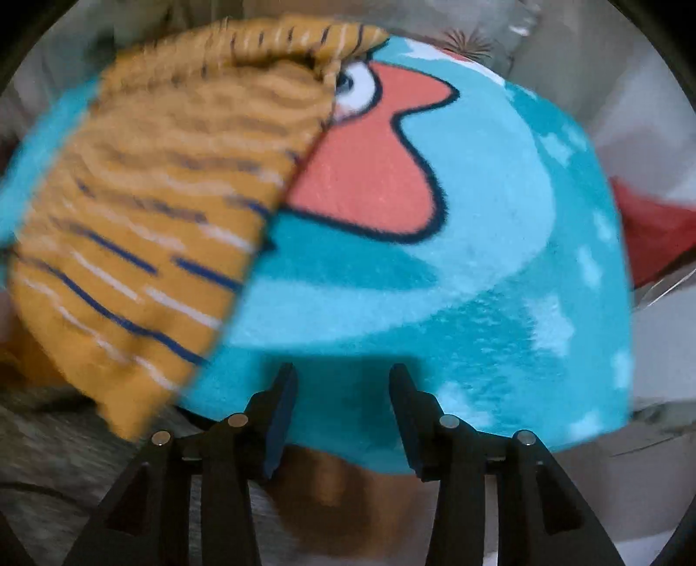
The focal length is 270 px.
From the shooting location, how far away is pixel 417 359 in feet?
0.456

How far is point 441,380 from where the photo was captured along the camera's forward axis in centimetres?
13.7

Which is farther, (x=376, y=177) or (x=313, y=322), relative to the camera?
(x=376, y=177)

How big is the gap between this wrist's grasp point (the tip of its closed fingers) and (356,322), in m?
0.028

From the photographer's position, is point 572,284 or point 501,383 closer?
point 501,383

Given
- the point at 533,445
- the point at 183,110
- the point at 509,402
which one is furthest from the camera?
the point at 183,110

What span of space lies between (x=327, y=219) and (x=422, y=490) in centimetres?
16.9

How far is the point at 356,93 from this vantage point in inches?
7.57

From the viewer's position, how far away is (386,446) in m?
0.126

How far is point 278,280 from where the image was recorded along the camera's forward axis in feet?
0.469

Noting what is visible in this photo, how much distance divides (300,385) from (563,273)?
0.216 metres

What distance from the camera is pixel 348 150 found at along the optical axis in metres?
0.171

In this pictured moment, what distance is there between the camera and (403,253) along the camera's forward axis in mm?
154

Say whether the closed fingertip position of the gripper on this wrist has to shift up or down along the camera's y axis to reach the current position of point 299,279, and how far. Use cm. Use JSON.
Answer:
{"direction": "up", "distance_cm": 4.7}

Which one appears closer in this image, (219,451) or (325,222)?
(219,451)

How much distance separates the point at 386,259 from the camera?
0.152 m

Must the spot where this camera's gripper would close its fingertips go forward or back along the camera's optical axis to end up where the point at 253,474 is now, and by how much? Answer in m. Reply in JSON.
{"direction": "back", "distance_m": 0.067}

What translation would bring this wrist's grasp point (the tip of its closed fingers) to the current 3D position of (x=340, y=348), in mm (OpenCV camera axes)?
(-3, -11, 8)

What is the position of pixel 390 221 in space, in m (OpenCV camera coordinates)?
(0.029, -0.047, 0.158)

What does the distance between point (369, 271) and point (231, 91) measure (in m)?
0.197

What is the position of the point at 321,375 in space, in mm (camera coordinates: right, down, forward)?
(-11, 39, 133)

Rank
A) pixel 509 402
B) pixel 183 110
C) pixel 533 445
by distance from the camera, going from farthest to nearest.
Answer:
pixel 183 110, pixel 509 402, pixel 533 445

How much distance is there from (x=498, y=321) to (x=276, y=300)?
135 millimetres

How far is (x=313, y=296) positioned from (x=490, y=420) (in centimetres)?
13.0

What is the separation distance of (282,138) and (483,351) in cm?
19.3

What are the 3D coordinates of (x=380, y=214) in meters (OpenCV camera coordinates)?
(0.023, -0.052, 0.159)

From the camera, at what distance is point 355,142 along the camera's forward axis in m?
0.174
